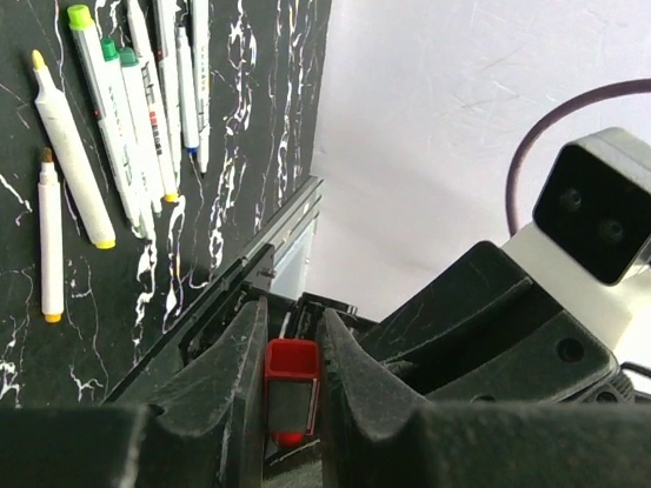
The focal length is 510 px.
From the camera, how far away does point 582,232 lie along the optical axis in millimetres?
182

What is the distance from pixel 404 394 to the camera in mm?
81

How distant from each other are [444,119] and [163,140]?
432 mm

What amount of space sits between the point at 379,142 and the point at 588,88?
0.25 meters

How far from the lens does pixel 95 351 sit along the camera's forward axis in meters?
0.30

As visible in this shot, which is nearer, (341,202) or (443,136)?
(443,136)

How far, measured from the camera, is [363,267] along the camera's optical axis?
0.78 m

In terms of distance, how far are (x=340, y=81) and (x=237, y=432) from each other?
0.63 metres

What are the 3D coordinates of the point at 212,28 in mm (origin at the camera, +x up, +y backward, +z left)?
(146, -342, 77)

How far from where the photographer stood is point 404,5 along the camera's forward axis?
23.48 inches

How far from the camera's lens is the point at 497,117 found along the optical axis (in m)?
0.63

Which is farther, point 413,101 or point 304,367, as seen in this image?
point 413,101

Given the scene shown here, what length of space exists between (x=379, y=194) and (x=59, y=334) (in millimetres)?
514

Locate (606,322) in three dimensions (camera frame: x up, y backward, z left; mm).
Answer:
(-27, -176, -95)

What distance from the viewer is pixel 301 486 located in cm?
14.0

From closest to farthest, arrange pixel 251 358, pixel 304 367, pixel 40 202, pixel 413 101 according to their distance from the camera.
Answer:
pixel 251 358 → pixel 304 367 → pixel 40 202 → pixel 413 101

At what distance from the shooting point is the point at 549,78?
59.2cm

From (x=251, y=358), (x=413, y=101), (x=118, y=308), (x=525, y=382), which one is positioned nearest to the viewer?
(x=251, y=358)

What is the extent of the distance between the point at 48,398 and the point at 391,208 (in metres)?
0.53

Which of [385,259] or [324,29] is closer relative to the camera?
[324,29]

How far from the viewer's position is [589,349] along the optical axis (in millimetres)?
156

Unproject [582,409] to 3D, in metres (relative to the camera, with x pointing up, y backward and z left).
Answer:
(-0.011, -0.034, -0.017)

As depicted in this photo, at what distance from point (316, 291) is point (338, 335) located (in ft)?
2.34
